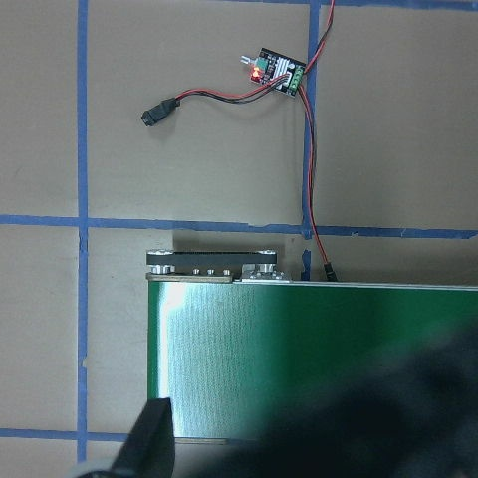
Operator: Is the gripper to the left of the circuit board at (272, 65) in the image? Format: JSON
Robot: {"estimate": false}
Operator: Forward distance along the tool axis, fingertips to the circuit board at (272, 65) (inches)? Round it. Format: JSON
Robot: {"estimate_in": 13}
